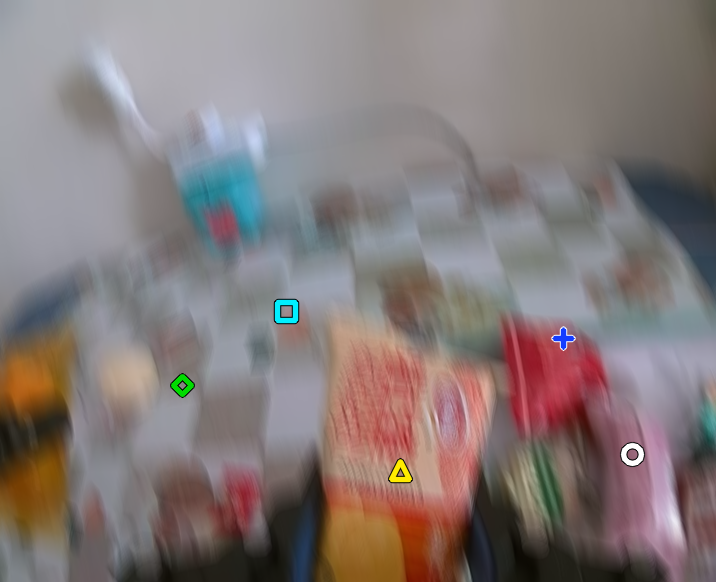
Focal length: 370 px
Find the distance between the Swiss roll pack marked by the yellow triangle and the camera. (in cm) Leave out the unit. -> 9
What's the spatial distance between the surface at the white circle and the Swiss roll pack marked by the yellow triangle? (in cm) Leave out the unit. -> 14
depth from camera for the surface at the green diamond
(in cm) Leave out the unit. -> 29
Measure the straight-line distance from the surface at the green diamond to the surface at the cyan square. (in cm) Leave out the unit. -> 11
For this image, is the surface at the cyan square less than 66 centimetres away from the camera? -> Yes.
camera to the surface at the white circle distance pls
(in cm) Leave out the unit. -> 14
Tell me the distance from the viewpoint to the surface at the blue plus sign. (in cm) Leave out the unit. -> 20
